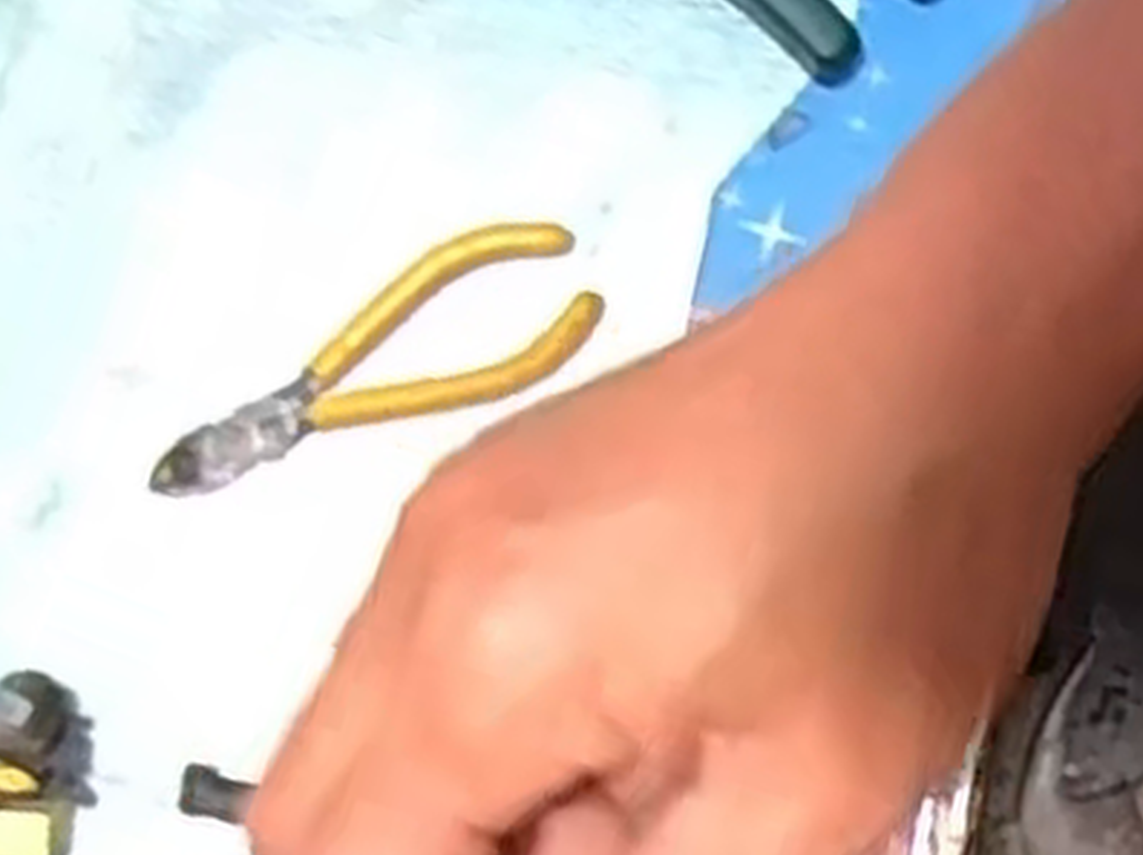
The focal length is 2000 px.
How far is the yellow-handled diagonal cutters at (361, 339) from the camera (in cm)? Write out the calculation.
Opposite edges: (156, 461), (569, 253)
True span: about 10.6 cm
Apparent span = sqrt((569 - 156)^2 + (461 - 253)^2) = 462 px
Distance from the camera = focal length * true span / apparent span = 2000 * 10.6 / 462 = 45.9 cm
